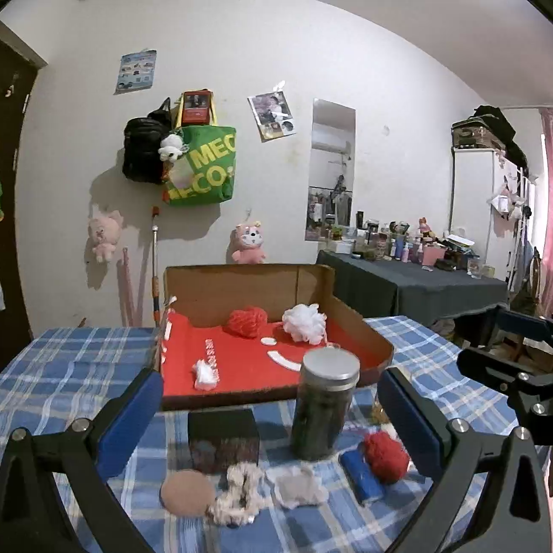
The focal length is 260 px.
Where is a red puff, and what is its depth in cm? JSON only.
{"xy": [247, 321], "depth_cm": 51.9}
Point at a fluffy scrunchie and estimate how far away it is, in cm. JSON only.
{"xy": [237, 498], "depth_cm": 19.3}
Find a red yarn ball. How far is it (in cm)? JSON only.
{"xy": [385, 457], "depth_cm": 22.8}
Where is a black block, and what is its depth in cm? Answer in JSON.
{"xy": [223, 438], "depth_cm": 21.4}
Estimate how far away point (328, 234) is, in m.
1.487
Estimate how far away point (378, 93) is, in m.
1.263
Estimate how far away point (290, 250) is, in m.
1.475
